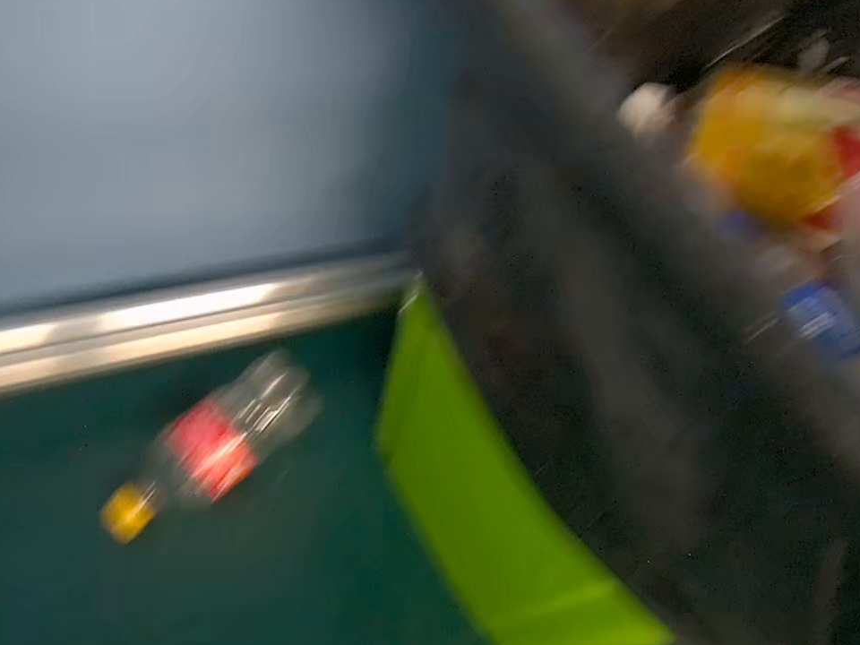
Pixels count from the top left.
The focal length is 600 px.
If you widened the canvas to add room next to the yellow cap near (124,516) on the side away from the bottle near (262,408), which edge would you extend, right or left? Left.
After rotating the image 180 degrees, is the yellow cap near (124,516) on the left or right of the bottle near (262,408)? Right.
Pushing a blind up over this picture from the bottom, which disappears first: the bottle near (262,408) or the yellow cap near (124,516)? The yellow cap.
